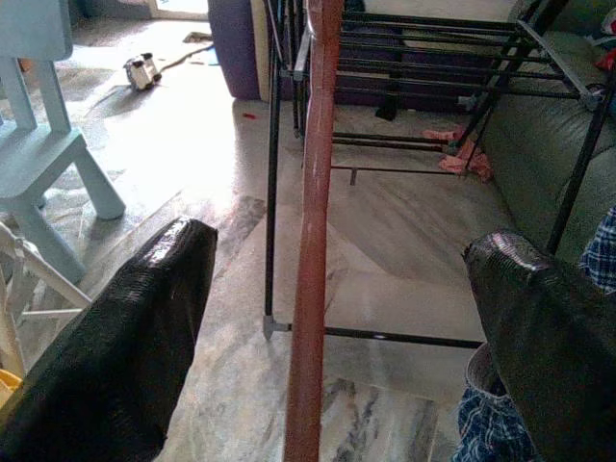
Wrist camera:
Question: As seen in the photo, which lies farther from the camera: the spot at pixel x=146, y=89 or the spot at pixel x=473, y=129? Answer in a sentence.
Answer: The more distant is the spot at pixel x=146, y=89.

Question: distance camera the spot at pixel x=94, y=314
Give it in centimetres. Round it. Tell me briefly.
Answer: 6 centimetres from the camera.

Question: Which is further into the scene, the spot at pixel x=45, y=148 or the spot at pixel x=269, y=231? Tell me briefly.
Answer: Looks like the spot at pixel x=45, y=148.

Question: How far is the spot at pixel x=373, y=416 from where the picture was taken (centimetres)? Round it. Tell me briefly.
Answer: Roughly 76 centimetres.

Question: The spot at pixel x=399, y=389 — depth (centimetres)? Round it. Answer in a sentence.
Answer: I'd say 79 centimetres.

